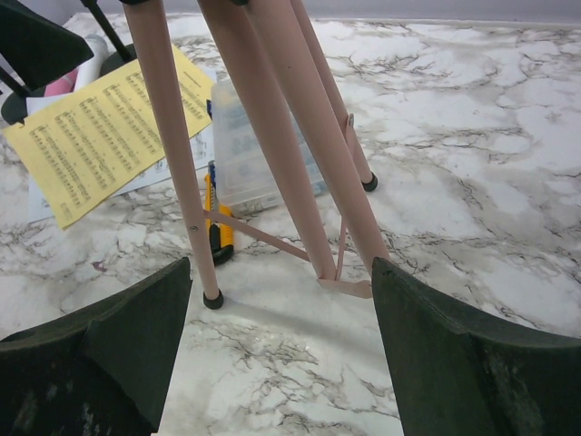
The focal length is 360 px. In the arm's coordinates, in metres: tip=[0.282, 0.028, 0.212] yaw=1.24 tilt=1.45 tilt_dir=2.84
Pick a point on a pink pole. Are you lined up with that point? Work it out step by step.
Pink pole: pixel (273, 18)
Spot straight below the gripper: (334, 363)
Error right in the image ≈ 0.018 m (as if seen from straight overhead; perspective puts the point's pixel left of the landing spot)
Error up in the image ≈ 0.037 m
Image right, in the arm's axes = (cos(yaw), sin(yaw)) = (cos(1.24), sin(1.24)) = (0.325, 0.946)
Image up, in the arm's axes = (-sin(yaw), cos(yaw)) = (-0.946, 0.325)
Move = error right · image right + error up · image up = 0.018 · (0.325, 0.946) + 0.037 · (-0.946, 0.325) = (-0.029, 0.029) m
New position = tip + move = (0.282, 0.028) + (-0.029, 0.029) = (0.253, 0.057) m
Length of the move = √((-0.029)² + 0.029²) = 0.041 m
Lined up (within 0.02 m)? 0.041 ≥ 0.02, so no
